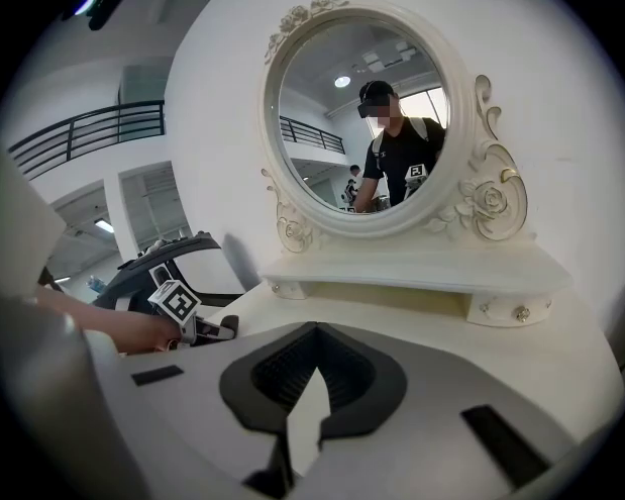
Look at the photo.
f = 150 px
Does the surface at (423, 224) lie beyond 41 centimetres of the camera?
no
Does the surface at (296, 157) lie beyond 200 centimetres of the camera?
yes
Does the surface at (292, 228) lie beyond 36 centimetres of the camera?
yes
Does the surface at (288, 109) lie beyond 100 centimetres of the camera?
yes
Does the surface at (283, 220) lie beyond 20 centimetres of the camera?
yes
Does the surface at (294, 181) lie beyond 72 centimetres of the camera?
no
